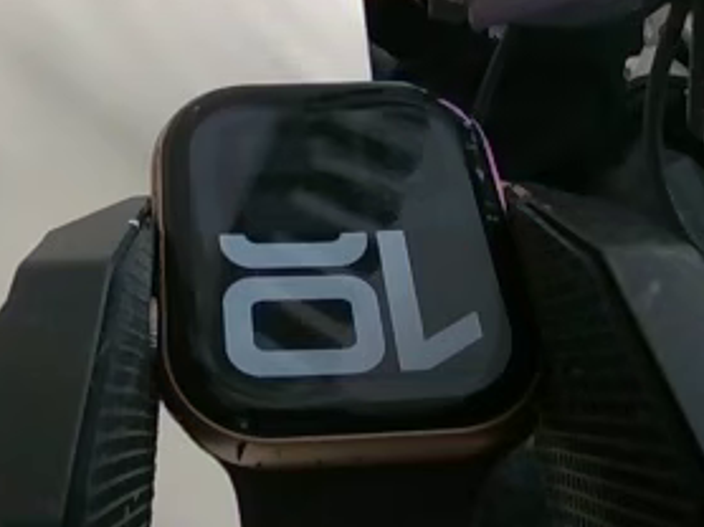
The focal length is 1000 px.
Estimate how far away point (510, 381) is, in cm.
8.5
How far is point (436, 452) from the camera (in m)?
0.083
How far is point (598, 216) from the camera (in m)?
0.087
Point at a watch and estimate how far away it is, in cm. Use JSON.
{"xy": [348, 345], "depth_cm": 8.5}
